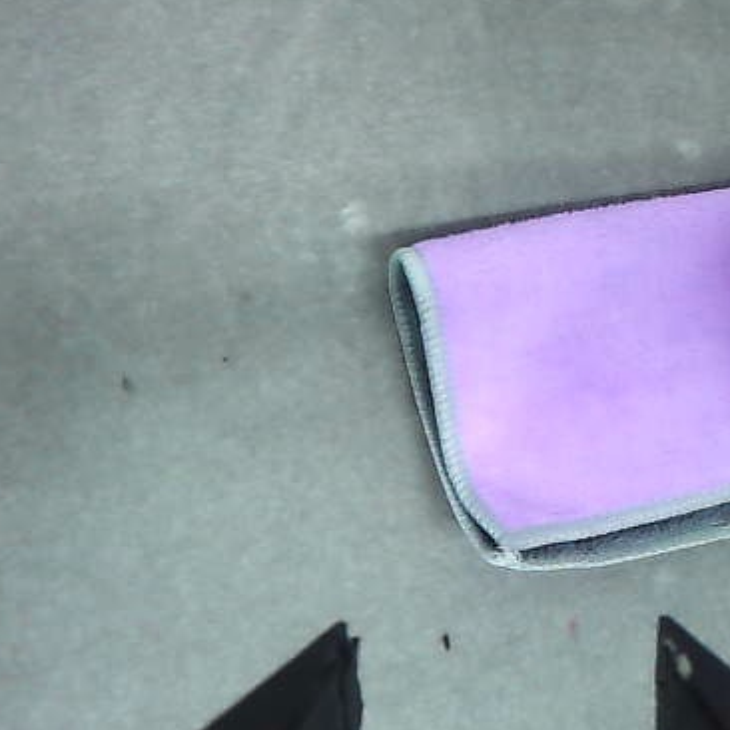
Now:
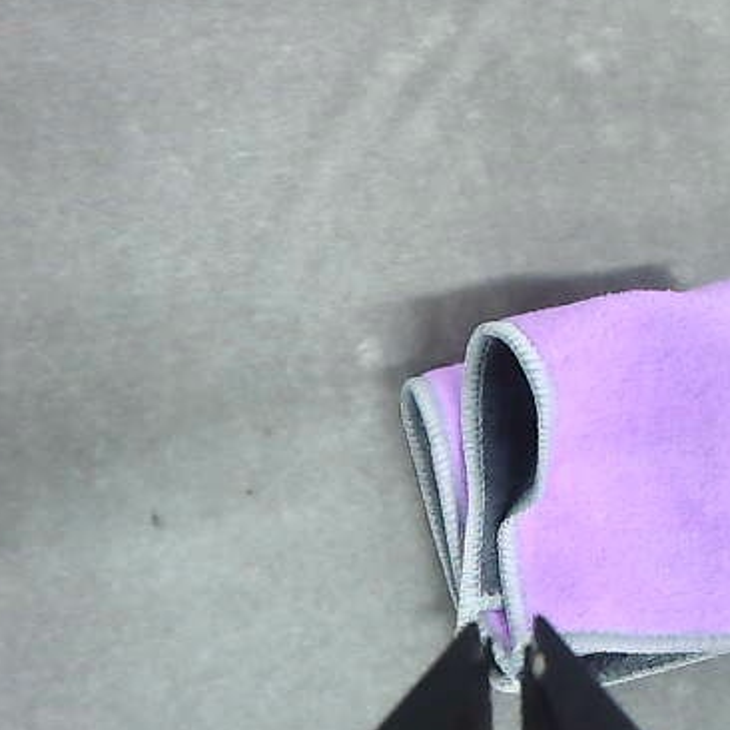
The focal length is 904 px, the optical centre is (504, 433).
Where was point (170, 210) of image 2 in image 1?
[140, 49]
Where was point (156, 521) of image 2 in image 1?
[127, 385]
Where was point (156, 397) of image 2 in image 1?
[126, 254]
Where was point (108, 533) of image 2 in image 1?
[76, 395]
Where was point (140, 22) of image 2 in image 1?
out of view
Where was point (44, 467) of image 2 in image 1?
[7, 322]
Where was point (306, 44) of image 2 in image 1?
out of view
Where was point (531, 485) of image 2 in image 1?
moved
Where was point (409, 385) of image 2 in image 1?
[397, 252]
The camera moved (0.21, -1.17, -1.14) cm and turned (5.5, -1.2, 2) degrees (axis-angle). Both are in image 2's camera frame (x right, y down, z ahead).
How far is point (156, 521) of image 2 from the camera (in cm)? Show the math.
In image 1: (127, 385)
Lens distortion: small
Without the rotation = (127, 385) rotated by (-5.5, 1.2, -2) degrees = (149, 485)
Disparity in y = 485 - 521 = -36 px
Pixels from centre = 485 - 433 = 52 px
Depth = (focal length * move down - pixels from centre * move ahead) / disparity = (904 * (-1.17) - 52 * (-1.14)) / (-36) = (-1057.68 - (-59.28)) / (-36) = -998.4 / (-36) = 27.7 cm
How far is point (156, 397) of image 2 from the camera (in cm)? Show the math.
In image 1: (126, 254)
Lens distortion: small
Without the rotation = (126, 254) rotated by (-5.5, 1.2, -2) degrees = (149, 356)
Disparity in y = 356 - 397 = -41 px
Pixels from centre = 356 - 433 = -77 px
Depth = (focal length * move down - pixels from centre * move ahead) / disparity = (904 * (-1.17) - (-77) * (-1.14)) / (-41) = (-1057.68 - 87.78) / (-41) = -1145.46 / (-41) = 27.9 cm
